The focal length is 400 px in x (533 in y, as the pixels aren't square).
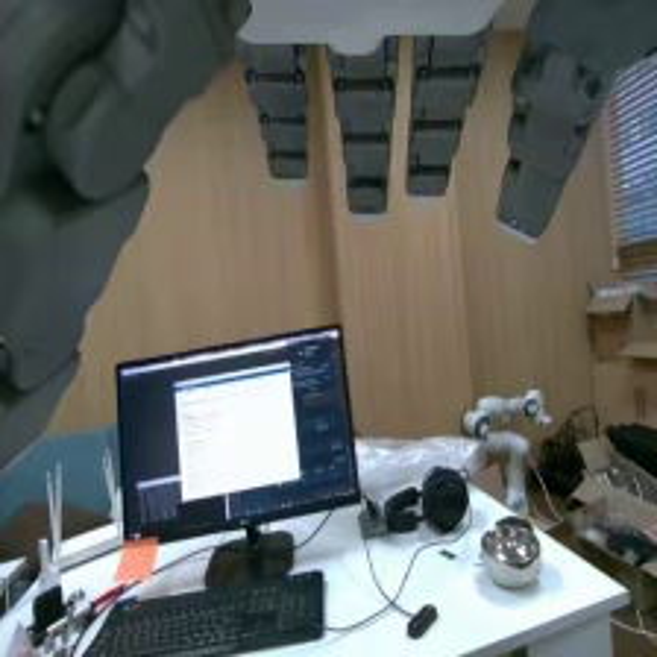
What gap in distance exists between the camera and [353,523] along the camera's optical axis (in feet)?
3.464

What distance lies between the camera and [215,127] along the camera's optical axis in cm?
261.9

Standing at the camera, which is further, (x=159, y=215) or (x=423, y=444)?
(x=159, y=215)

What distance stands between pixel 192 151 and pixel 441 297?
5.856ft

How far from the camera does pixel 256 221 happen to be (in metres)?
2.669

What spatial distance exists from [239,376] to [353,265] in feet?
5.609

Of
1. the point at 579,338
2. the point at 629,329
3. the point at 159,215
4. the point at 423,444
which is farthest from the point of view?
the point at 579,338

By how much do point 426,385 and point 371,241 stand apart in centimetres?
80.4

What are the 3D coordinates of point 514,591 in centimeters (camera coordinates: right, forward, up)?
(33.8, 74.2, -37.0)

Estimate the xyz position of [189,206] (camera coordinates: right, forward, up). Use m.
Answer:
(-0.924, 2.580, 0.583)

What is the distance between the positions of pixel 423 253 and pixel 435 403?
754 mm

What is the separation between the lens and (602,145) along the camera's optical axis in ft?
10.670

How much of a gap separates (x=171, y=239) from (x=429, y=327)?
68.01 inches

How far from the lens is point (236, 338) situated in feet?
8.607

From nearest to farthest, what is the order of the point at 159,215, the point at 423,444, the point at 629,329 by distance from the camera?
the point at 423,444 → the point at 159,215 → the point at 629,329

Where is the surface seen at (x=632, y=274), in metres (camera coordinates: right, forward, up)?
(2.312, 3.079, 0.307)

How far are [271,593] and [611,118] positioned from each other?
12.206 feet

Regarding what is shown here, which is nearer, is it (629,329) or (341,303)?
(341,303)

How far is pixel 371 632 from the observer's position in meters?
0.703

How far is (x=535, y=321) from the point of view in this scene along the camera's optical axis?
3091mm

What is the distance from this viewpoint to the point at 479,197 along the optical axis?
119.50 inches

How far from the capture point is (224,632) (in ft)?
2.389

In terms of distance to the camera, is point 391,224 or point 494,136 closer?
point 391,224
